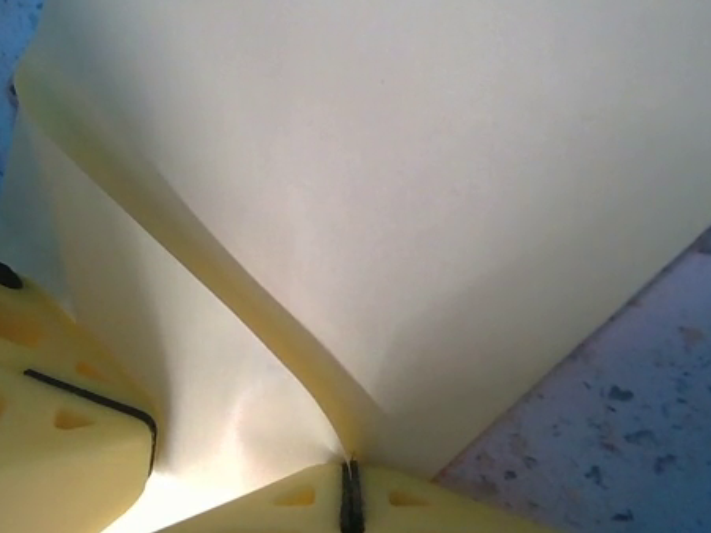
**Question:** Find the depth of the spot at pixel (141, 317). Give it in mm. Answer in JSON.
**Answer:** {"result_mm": 106}

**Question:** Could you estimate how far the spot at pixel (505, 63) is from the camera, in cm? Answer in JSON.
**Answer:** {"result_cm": 7}

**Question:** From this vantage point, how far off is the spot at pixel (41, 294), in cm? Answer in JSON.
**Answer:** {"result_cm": 11}

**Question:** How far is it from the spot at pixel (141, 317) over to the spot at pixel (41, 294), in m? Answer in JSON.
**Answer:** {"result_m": 0.02}

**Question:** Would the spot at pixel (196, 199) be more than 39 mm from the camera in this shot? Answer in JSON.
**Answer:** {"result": true}

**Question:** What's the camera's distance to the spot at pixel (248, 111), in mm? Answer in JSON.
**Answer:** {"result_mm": 85}

